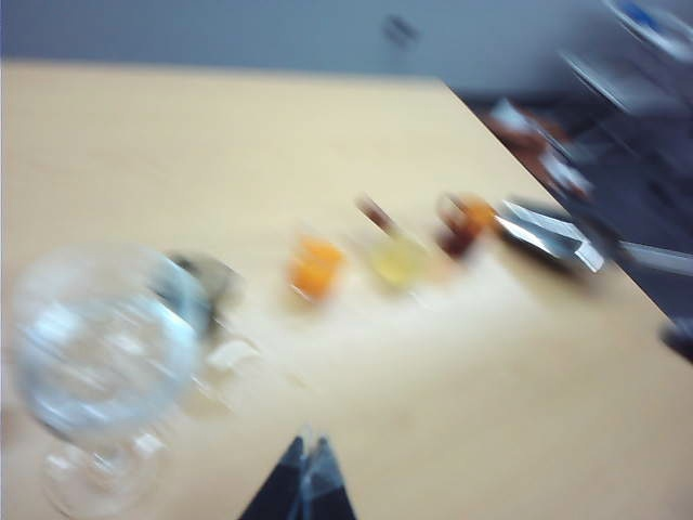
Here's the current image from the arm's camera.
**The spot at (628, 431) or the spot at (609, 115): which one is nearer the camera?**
The spot at (628, 431).

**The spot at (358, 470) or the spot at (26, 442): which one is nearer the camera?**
The spot at (26, 442).

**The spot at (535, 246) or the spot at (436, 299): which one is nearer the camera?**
The spot at (436, 299).

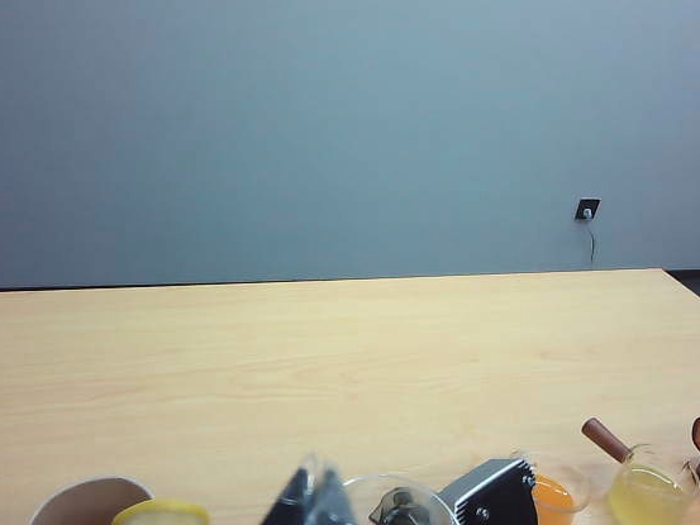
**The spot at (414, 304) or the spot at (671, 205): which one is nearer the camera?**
The spot at (414, 304).

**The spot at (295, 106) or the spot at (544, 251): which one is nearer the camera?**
The spot at (295, 106).

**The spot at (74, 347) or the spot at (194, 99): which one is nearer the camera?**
The spot at (74, 347).

